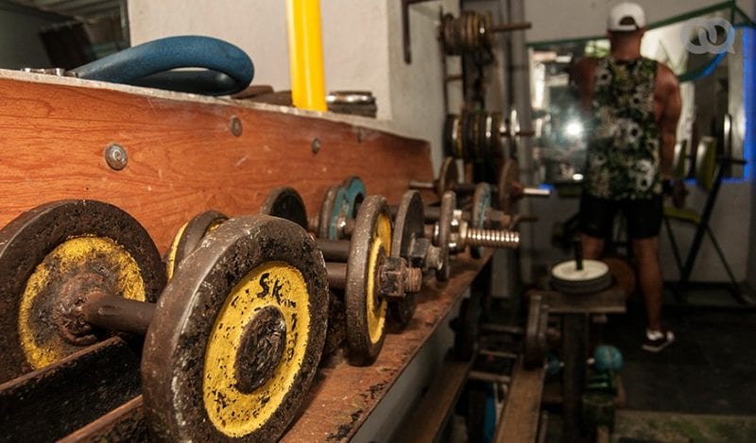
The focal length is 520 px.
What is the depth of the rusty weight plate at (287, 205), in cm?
101.3
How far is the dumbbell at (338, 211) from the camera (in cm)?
112.8
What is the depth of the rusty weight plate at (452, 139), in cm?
254.7
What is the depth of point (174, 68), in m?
0.843
